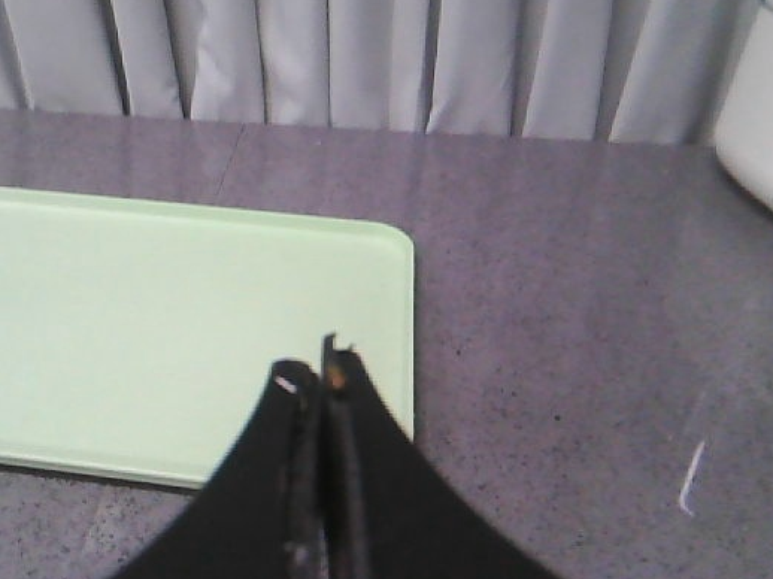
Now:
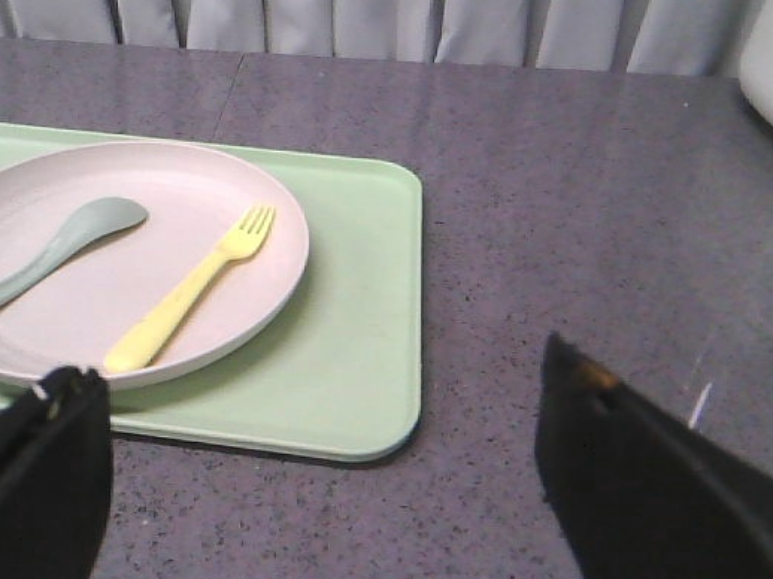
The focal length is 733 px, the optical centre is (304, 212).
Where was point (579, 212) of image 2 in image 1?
[565, 272]
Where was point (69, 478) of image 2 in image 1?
on the gripper
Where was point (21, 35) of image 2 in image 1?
[33, 106]
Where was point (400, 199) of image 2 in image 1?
[393, 258]
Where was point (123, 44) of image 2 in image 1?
[129, 115]
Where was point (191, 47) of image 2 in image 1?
[195, 117]
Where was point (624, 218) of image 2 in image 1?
[608, 277]
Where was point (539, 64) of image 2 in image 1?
[525, 134]
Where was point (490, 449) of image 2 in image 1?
[481, 496]
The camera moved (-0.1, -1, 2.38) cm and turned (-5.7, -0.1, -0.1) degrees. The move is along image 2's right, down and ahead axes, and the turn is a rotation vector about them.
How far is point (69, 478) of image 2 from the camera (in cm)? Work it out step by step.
In image 1: it moves with the camera, so can't triangulate
Depth by eye ≈ 10.0 cm
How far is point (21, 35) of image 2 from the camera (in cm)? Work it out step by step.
In image 1: (33, 106)
Lens distortion: small
With the camera's turn undone = (33, 106) rotated by (5.7, 0.1, 0.1) degrees = (29, 30)
Shift in x = 29 - 21 = 8 px, too small to triangulate
Depth by eye ≈ 76.6 cm
